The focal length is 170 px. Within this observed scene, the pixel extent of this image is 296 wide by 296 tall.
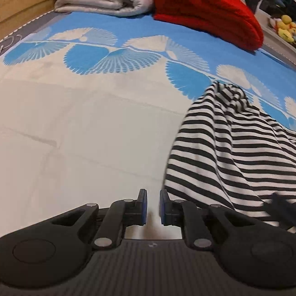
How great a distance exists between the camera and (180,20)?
61.9 centimetres

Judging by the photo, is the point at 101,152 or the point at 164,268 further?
the point at 101,152

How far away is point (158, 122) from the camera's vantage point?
30.0 cm

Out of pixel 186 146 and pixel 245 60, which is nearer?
pixel 186 146

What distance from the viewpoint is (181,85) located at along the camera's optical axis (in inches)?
14.59

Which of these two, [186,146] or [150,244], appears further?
[186,146]

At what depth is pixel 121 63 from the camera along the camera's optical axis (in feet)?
1.251

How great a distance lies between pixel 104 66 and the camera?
368 mm

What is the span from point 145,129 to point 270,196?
0.234 meters

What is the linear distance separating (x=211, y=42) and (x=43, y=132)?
70.5 centimetres

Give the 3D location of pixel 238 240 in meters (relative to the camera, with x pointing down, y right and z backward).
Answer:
(0.037, 0.036, -0.053)

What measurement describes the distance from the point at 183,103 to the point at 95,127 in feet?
0.602

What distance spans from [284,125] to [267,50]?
0.797 m

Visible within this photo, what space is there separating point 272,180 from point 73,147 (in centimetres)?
32.3

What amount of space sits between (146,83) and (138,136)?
14.2 centimetres

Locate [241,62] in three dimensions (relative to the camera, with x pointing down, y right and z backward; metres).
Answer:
(-0.349, 0.374, -0.546)

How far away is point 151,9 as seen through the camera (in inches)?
24.52

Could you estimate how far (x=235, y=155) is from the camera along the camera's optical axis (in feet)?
0.841

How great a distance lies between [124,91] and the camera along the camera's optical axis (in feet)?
1.080

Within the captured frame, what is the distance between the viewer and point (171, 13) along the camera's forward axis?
601 millimetres

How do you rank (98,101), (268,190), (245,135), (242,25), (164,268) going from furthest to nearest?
(242,25) → (98,101) → (245,135) → (268,190) → (164,268)

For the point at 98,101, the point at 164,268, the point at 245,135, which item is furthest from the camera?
the point at 98,101

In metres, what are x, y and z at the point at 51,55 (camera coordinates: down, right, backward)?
(-0.266, -0.282, -0.377)
